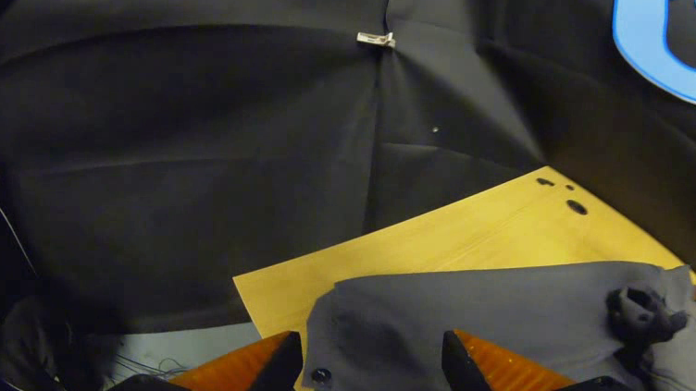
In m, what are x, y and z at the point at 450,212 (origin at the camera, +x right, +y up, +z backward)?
(0.169, -0.031, -0.468)

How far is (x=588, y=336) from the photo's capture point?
0.217m

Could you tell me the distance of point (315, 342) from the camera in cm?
22.5

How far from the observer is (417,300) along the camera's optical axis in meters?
0.271

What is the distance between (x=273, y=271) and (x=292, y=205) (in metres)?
0.417

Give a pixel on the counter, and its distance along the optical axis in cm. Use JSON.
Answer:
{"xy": [488, 231], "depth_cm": 42.6}

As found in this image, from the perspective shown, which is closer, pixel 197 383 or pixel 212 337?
pixel 197 383

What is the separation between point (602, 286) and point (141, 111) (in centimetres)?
86.0

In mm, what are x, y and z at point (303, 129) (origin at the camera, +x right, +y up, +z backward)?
(-101, 165, -638)

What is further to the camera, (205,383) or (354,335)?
(354,335)

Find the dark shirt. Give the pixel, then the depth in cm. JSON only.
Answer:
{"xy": [488, 319], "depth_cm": 25.5}

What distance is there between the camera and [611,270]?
31.6cm

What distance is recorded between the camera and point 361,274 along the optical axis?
0.329 m

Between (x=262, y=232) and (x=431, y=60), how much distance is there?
636 mm

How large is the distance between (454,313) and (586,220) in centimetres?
42.8

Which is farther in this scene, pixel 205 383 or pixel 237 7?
pixel 237 7

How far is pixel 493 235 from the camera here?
1.369 feet

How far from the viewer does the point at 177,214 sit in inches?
24.00

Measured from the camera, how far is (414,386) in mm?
191
